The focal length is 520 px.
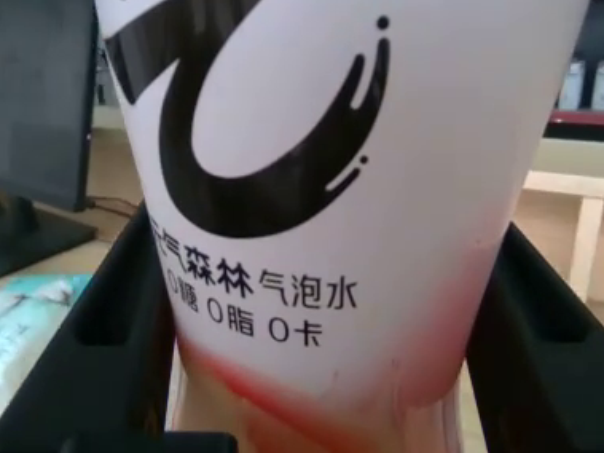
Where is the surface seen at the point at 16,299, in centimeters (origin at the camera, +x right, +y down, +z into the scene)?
(-26.6, 6.8, 47.3)

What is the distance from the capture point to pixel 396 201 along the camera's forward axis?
0.065 m

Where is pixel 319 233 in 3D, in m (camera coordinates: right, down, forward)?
(0.002, 0.001, 0.067)

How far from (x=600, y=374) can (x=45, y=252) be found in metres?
0.754

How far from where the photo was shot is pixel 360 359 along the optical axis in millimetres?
80

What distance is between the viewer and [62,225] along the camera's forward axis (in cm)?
79.9

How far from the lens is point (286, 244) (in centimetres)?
6.9

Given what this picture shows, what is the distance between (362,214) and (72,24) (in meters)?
0.635

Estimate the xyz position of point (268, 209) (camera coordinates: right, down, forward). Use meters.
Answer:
(-0.004, -0.002, 0.067)

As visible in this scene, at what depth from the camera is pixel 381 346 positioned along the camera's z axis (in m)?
0.079

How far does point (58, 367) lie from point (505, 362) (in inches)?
2.75

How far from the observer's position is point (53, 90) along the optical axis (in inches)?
24.10

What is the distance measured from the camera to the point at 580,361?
80 mm

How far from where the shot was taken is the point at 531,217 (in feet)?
1.966

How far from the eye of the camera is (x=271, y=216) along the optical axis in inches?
2.63

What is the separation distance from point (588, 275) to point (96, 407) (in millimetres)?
614

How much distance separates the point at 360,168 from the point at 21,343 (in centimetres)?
42.6
